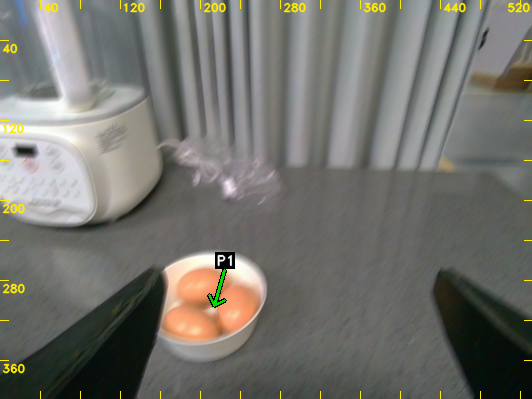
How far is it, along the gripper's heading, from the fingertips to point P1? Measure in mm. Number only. 177
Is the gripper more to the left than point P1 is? no
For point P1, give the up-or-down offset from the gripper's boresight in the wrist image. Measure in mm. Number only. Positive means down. 203
